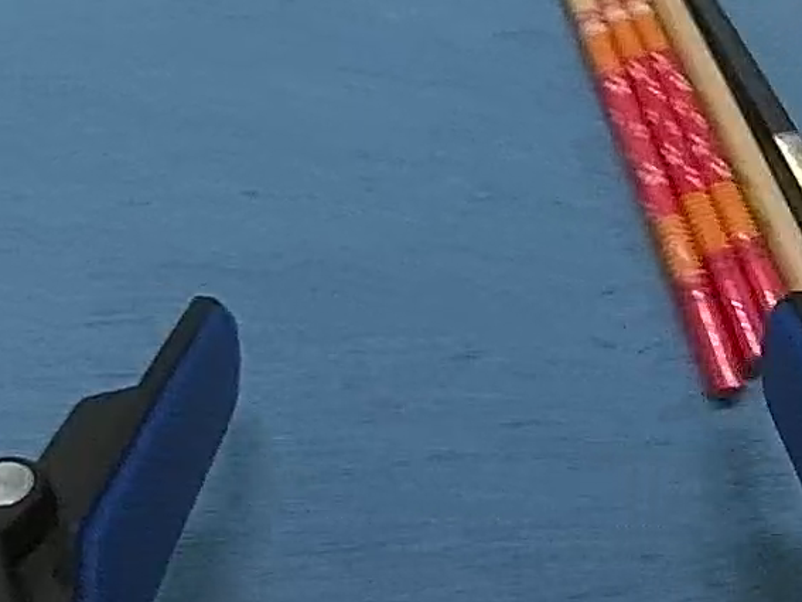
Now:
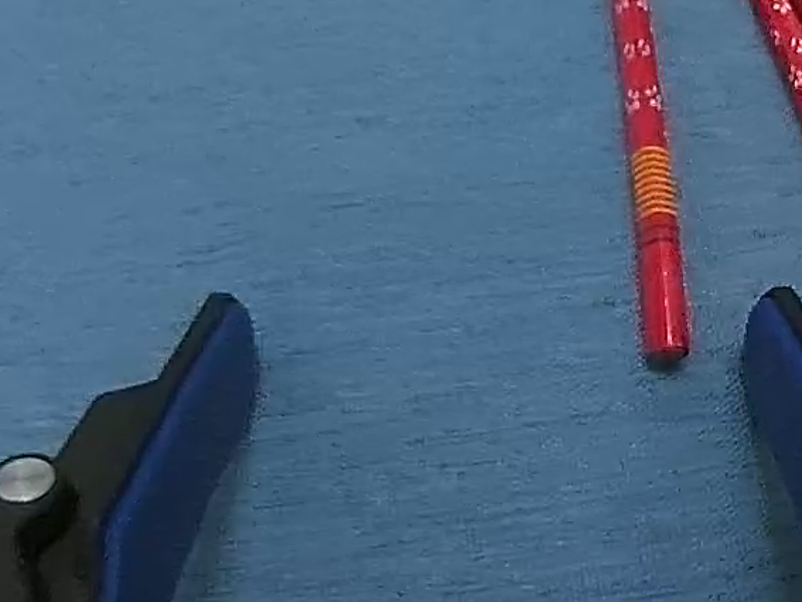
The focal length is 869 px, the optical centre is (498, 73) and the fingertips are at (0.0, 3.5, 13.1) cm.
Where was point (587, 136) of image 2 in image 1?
[468, 201]
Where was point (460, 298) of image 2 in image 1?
[369, 349]
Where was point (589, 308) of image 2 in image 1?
[485, 358]
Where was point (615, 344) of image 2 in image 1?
[511, 391]
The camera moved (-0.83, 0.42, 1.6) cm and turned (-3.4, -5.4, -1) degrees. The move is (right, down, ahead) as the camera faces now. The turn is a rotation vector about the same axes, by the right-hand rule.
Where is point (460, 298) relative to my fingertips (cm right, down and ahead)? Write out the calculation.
Match in image 1: (369, 349)
Lens distortion: too large to triangulate
Estimated depth: about 12.3 cm
Right of the camera = (x - centre x) * depth / focal length = (460 - 498) * 12.3 / 869 = -0.5 cm
Down from the camera = (y - centre y) * depth / focal length = (298 - 73) * 12.3 / 869 = 3.2 cm
Offset = (right, down, depth) - fingertips = (-0.5, 3.2, 12.3) - (0.0, 3.5, 13.1) = (-0.5, -0.3, -0.8) cm
Would the fingertips close on that exact spot? yes
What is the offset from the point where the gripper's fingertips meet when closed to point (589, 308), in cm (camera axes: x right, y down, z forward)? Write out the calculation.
Match in image 1: (485, 358)
Lens distortion: too large to triangulate
Estimated depth: about 12.2 cm
Right of the camera = (x - centre x) * depth / focal length = (589 - 498) * 12.2 / 869 = 1.3 cm
Down from the camera = (y - centre y) * depth / focal length = (308 - 73) * 12.2 / 869 = 3.3 cm
Offset = (right, down, depth) - fingertips = (1.3, 3.3, 12.2) - (0.0, 3.5, 13.1) = (1.3, -0.2, -0.9) cm
Would the fingertips close on that exact spot? yes
